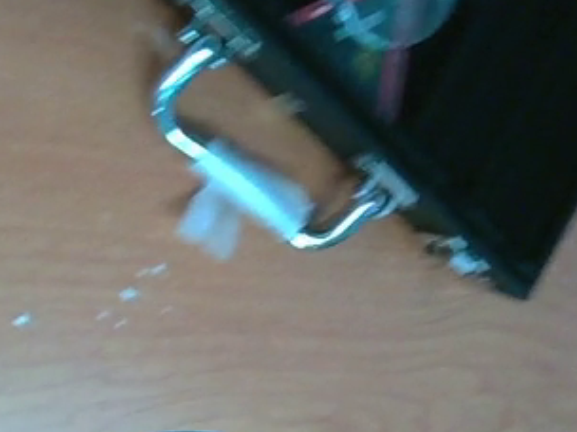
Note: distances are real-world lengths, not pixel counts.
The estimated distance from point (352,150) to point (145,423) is 13.5 cm.
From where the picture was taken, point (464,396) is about 38.9 cm away.
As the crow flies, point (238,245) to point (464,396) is 16.3 cm.
